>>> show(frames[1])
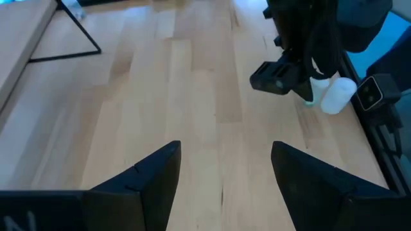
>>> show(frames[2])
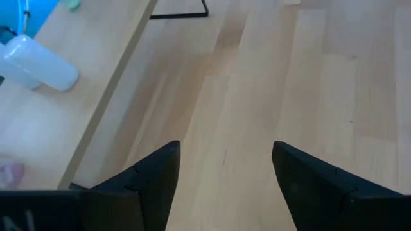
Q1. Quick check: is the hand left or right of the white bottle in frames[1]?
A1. Left

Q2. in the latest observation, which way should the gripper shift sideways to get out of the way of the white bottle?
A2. Right

